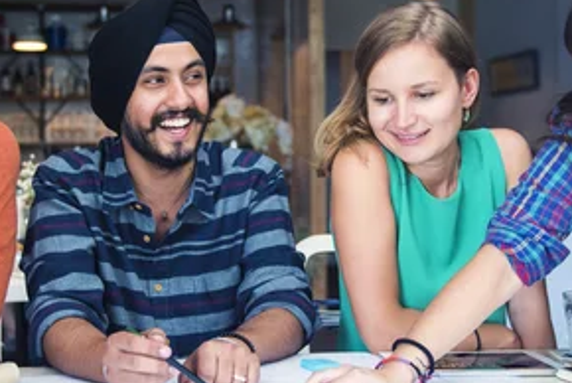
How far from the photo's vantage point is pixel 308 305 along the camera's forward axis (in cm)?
166

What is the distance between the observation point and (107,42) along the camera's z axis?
5.51 ft

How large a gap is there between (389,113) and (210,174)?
1.13 ft

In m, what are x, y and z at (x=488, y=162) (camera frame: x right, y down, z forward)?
(0.38, -0.05, 1.84)

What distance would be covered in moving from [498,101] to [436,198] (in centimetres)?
413

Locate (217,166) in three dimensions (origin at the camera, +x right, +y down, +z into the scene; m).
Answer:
(-0.12, -0.05, 1.78)

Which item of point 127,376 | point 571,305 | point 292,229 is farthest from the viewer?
point 292,229

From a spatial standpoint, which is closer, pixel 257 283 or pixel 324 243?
pixel 257 283

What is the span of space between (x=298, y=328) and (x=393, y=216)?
324 millimetres

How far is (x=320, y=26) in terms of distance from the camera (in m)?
5.89

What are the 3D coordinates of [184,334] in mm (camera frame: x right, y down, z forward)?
(-178, 250, 1711)

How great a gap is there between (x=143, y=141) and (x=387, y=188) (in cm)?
45

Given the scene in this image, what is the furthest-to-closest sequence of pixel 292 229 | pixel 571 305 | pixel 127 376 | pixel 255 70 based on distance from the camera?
pixel 255 70
pixel 292 229
pixel 571 305
pixel 127 376

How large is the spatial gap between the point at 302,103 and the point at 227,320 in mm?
4460

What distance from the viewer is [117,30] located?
1.67 meters

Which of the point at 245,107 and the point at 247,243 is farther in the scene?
the point at 245,107

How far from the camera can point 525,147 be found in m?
1.88

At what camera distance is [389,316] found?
169 cm

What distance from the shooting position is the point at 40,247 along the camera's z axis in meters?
1.62

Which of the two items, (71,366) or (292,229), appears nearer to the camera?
(71,366)

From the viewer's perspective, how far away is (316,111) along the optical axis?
580 centimetres

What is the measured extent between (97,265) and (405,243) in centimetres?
55

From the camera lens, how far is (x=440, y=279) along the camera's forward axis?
5.79ft
